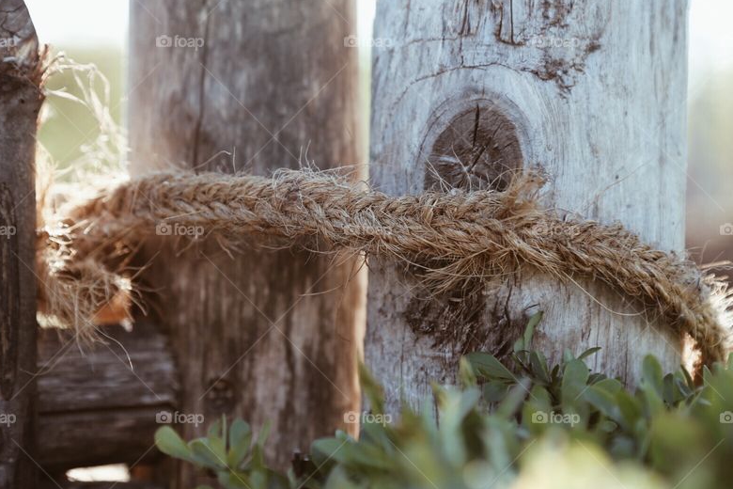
Determine the physical width of the dark knot in wood @ (475, 151). Use a full sentence. The physical width of the dark knot in wood @ (475, 151) comes out to 0.042 m.
